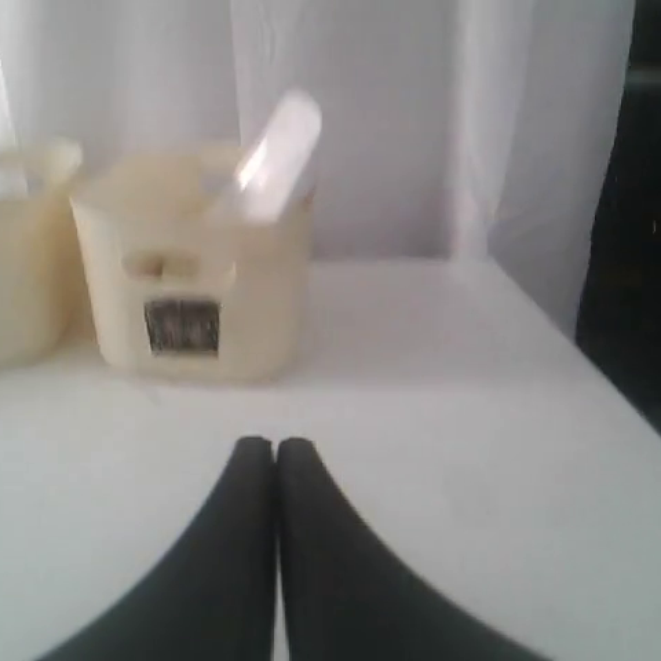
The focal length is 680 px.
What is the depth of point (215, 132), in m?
0.750
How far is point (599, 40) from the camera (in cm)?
69.6
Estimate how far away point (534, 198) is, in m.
0.775
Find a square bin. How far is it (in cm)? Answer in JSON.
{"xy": [196, 295], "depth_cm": 47.0}
